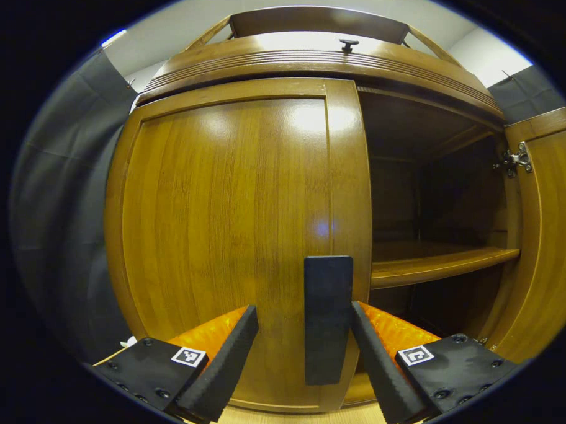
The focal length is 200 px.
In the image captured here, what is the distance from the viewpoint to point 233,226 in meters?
0.16

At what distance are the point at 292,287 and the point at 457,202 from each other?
0.39 metres

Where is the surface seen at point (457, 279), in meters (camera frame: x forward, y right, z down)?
(0.267, 0.353, 0.157)

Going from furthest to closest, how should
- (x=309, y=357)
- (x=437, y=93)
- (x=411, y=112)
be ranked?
(x=411, y=112), (x=437, y=93), (x=309, y=357)

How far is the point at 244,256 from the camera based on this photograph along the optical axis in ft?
0.50

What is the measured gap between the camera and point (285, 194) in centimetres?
15.4

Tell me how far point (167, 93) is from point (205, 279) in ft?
0.82

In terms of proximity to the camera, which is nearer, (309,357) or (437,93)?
(309,357)

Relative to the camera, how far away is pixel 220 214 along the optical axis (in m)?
0.16

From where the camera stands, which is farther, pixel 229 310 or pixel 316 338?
pixel 229 310

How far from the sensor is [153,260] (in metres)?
0.16

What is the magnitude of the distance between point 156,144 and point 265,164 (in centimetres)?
12.5

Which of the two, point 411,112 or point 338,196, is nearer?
point 338,196

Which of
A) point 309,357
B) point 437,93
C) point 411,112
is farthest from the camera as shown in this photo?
point 411,112

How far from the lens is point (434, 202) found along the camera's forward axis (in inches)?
14.99

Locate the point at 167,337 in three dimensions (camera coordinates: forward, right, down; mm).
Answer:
(155, -139, 160)

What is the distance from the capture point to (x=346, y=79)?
161mm

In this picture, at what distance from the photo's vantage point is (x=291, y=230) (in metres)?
0.15

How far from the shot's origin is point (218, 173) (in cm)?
16.0

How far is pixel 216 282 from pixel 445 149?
0.46 metres

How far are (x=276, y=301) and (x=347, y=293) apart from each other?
2.44 inches

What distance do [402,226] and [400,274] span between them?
1.241 ft

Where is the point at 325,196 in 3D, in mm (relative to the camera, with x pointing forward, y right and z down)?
(153, 33, -14)
